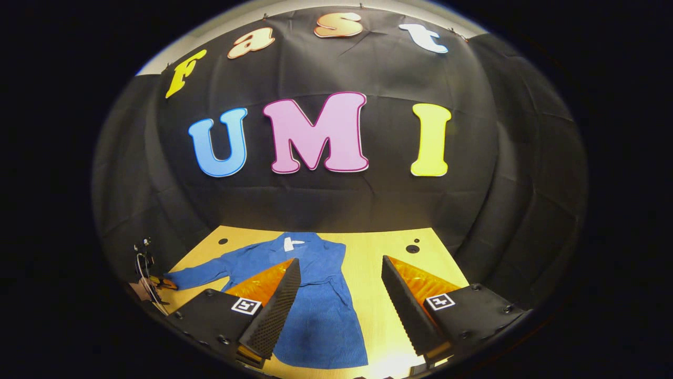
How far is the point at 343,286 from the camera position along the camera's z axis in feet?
1.455

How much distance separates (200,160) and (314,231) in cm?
70.3

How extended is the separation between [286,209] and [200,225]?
1.984 ft

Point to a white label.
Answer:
[290, 243]

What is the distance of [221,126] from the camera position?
0.552 metres

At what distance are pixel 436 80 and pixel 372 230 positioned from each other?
814 mm

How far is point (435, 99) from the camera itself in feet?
1.582

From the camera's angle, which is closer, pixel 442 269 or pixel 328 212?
pixel 442 269

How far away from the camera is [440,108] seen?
487 mm

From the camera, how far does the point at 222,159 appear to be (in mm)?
617

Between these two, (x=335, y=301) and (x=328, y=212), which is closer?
(x=335, y=301)

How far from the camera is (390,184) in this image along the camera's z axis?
639mm

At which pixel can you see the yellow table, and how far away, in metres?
(389, 237), 0.710 metres

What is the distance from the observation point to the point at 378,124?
1.785 ft

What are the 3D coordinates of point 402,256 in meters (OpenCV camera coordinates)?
(0.251, 0.272, 0.575)

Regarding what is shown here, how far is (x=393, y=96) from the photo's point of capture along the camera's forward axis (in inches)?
19.50

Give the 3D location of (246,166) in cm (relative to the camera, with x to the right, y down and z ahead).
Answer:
(-38.6, -13.0, 63.2)

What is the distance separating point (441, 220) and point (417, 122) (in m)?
0.531

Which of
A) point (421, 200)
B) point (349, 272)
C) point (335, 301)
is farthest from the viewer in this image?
point (421, 200)

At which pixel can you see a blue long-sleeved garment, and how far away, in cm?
(320, 316), 32.7 cm
